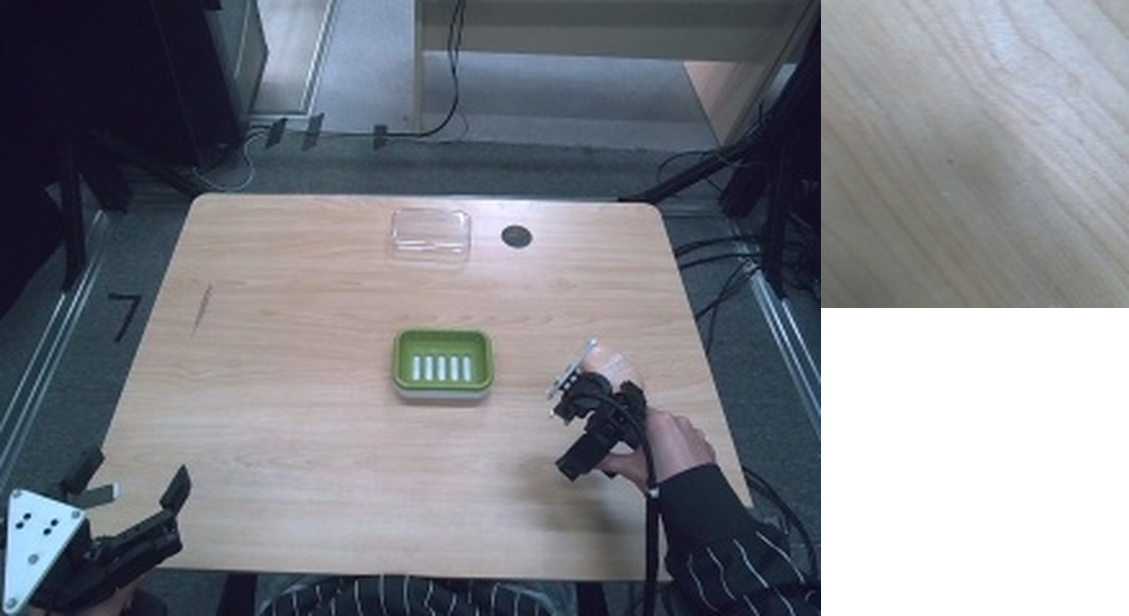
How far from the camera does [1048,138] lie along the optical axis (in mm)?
138

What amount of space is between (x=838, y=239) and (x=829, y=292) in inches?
0.58

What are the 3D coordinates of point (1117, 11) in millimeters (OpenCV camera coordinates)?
(34, -35, 137)

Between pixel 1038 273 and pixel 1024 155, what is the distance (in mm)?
33

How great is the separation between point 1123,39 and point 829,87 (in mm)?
74

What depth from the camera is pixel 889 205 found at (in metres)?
0.13

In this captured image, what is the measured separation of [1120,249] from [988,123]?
0.170 feet

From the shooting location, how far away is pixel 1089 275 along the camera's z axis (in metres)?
0.15

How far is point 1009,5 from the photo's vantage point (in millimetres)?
130

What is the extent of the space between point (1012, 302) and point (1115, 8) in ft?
0.26

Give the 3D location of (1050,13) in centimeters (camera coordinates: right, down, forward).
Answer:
(1.8, -3.4, 13.3)

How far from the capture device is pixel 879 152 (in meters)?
0.13

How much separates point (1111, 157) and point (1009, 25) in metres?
0.04

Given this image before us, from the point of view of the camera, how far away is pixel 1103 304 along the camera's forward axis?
0.498 feet

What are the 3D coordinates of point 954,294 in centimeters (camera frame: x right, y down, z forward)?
(-0.6, 3.8, 14.0)

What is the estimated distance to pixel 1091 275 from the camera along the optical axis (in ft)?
0.49

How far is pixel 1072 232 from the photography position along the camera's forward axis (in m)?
0.14

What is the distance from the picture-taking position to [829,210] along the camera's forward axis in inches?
5.02
